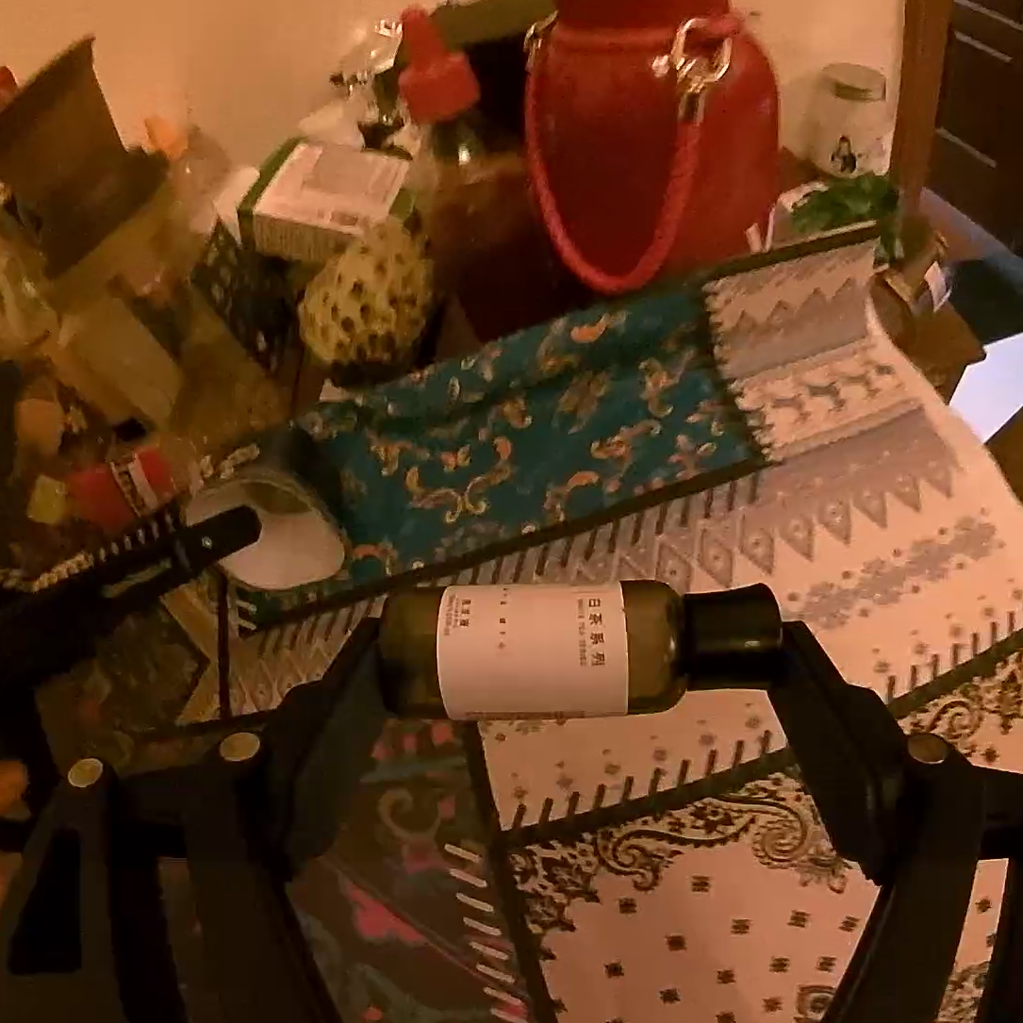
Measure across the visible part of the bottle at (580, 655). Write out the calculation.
Real size ≈ 2.5 cm
Edges: (578, 586), (582, 716)
Apparent size = sqrt((582 - 578)^2 + (716 - 586)^2) = 130 px
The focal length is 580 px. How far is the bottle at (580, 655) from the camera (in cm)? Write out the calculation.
Distance = focal length * real size / apparent size = 580 * 2.5 / 130 = 11.2 cm
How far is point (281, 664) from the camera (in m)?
0.228
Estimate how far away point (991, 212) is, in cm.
111.5
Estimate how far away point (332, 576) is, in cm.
24.1
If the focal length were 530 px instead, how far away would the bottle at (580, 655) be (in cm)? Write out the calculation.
Distance = focal length * real size / apparent size = 530 * 2.5 / 130 = 10.2 cm
